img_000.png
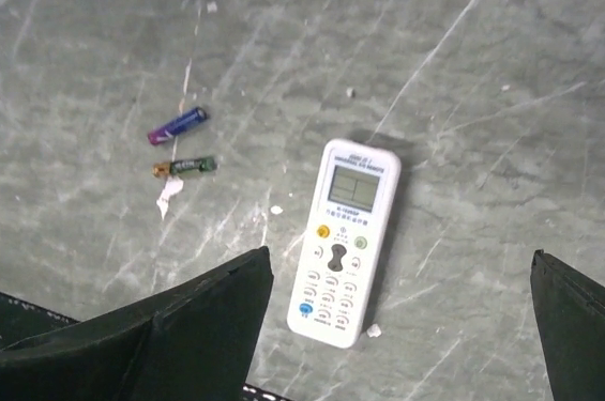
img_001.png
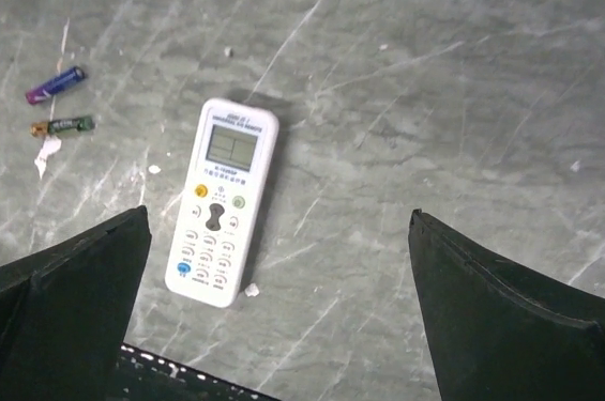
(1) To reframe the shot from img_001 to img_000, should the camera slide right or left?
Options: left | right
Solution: left
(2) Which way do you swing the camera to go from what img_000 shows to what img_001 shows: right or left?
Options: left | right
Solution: right
